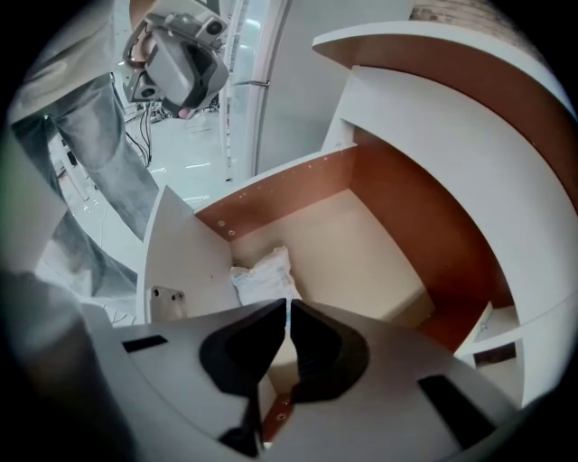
Of the spot at pixel (211, 129) and the spot at pixel (359, 199), the camera is closer to the spot at pixel (359, 199).
The spot at pixel (281, 175) has a depth from the camera of 177 millimeters.
The distance between the camera and the spot at pixel (207, 169) comes out to 720 millimeters.
The estimated distance from the spot at pixel (359, 199) to the spot at pixel (227, 240) is 261 millimeters.
